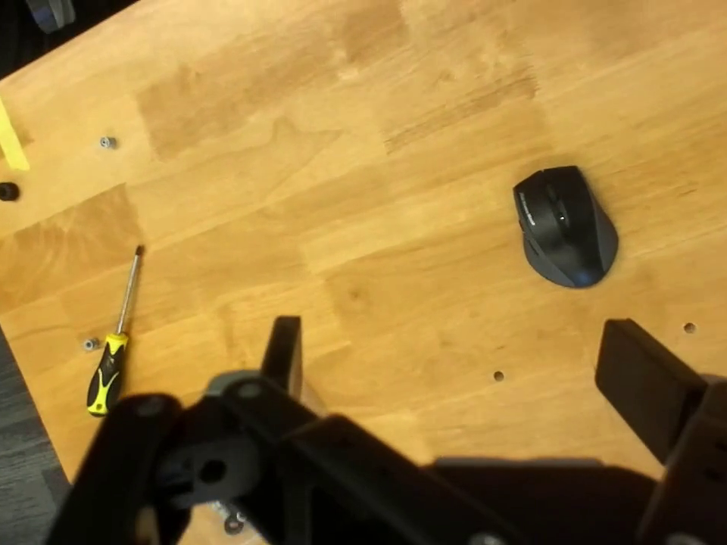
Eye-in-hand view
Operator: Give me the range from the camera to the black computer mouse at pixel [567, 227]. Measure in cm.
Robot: Around 45.1 cm.
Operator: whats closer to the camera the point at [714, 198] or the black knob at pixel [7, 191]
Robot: The point at [714, 198], by the look of it.
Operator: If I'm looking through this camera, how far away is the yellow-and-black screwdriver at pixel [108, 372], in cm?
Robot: Somewhere near 58.7 cm.
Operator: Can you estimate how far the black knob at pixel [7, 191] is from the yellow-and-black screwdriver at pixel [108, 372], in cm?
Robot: 22.8 cm or so.
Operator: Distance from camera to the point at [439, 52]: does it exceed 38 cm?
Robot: Yes.
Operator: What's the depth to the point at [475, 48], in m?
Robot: About 0.469 m from the camera.
